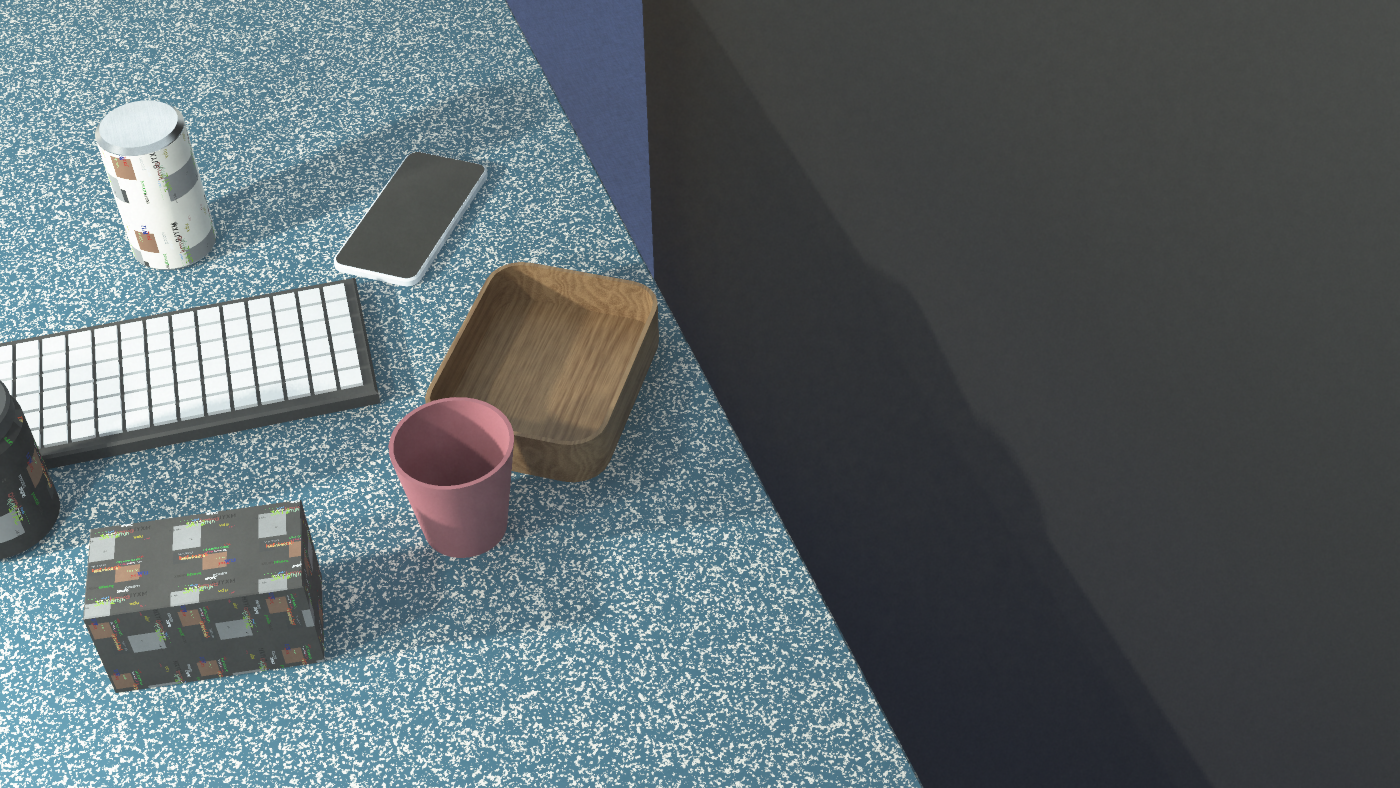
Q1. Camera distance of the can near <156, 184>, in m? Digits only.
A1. 1.3

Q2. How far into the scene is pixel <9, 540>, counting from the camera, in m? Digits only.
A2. 1.2

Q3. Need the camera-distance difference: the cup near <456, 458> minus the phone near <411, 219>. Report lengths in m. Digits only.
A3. -0.2

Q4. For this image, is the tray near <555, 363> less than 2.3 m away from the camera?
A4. Yes.

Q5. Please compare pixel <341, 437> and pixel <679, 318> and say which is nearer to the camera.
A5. pixel <341, 437>

